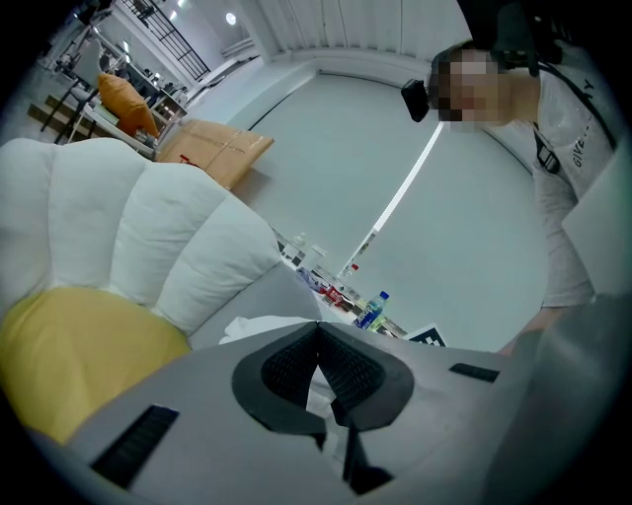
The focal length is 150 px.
1. How far back from the lens is pixel (391, 180) in centimeters? No need to be exact. Format: JSON
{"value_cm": 96}
2. Is pixel (239, 248) or pixel (275, 199) the nearer one? Format: JSON
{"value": "pixel (239, 248)"}
3. Can you tell how far pixel (211, 221) is from the camera in centimeters? No need to be exact. Format: JSON
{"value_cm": 35}
4. What distance separates pixel (275, 199) from pixel (229, 267) in centimeters? No need to be exact. Format: JSON
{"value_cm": 95}
5. Quick one: depth of pixel (266, 154) in centimeters? No need to be exact. Format: JSON
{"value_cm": 129}
6. Checking: how far is pixel (195, 269) from my camera right now in centimeters? No need to be exact. Format: JSON
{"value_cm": 29}
7. Tell me the distance from the viewpoint to pixel (229, 267). I need it in centimeters. No need to be exact. Format: JSON
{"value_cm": 33}
